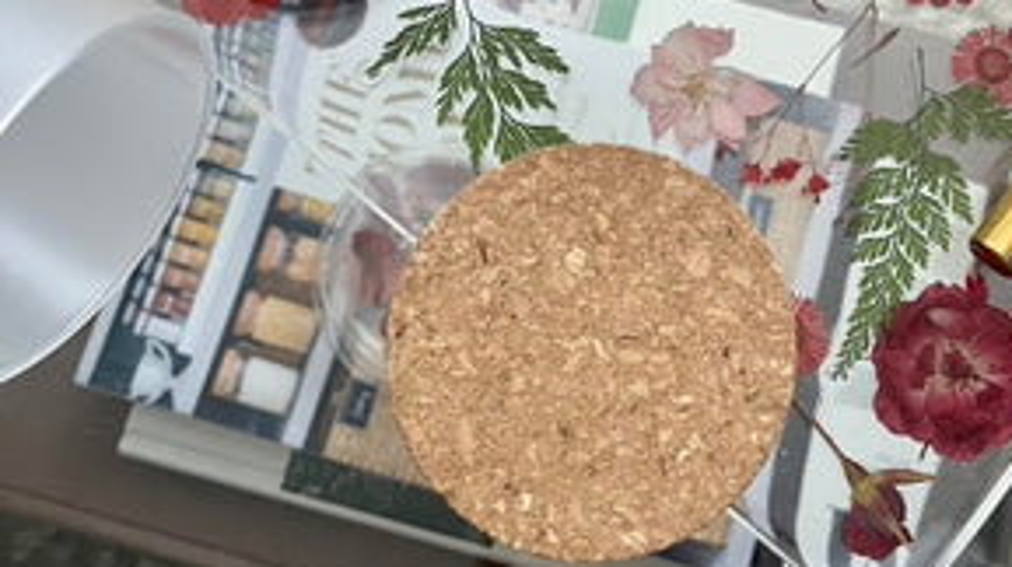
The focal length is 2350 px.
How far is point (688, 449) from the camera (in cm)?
47.5
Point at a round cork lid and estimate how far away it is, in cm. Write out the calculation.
Pixel: (590, 351)
Edge pixels: (562, 558), (621, 148)
Span in pixels = √((621 - 562)² + (558 - 148)²) = 414 px
Actual span ≈ 8.4 cm
Depth = focal length × actual span / span in pixels = 2350 × 8.4 / 414 = 47.7 cm
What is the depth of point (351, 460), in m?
0.522
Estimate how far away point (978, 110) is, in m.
0.524
